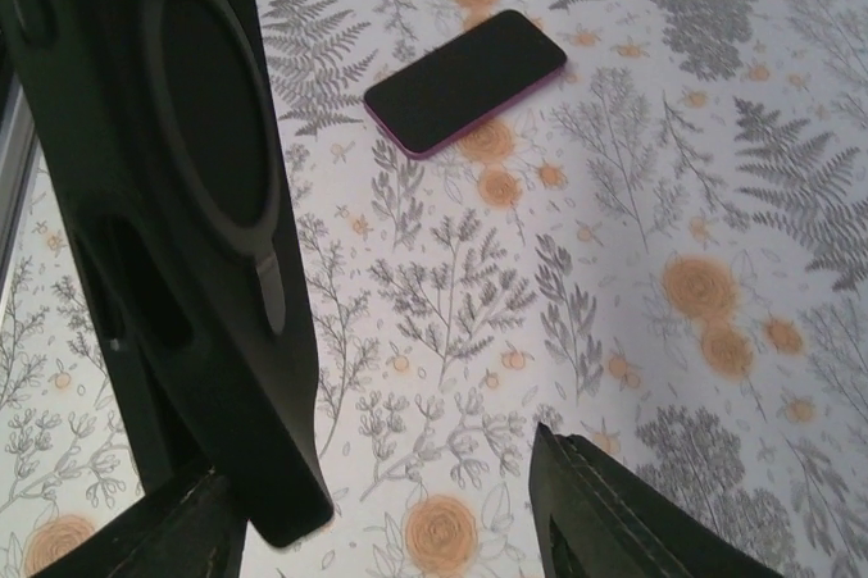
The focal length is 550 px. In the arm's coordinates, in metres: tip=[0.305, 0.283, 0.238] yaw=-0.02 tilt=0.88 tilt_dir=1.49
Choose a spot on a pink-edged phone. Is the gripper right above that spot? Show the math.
Pink-edged phone: at (434, 100)
Where the gripper would land: (380, 510)
Error right in the picture: about 0.037 m
Error up in the picture: about 0.271 m
Picture right, in the arm's axes = (cos(yaw), sin(yaw)) = (cos(-0.02), sin(-0.02)) = (1.000, -0.020)
Picture up, in the arm's axes = (-sin(yaw), cos(yaw)) = (0.020, 1.000)
Move = error right * picture right + error up * picture up = 0.037 * (1.000, -0.020) + 0.271 * (0.020, 1.000) = (0.042, 0.270) m
Goal = tip + move = (0.305, 0.283) + (0.042, 0.270) = (0.347, 0.553) m
Distance to move = sqrt(0.042^2 + 0.270^2) = 0.273 m
Lined up (within 0.02 m)? 0.273 >= 0.02, so no
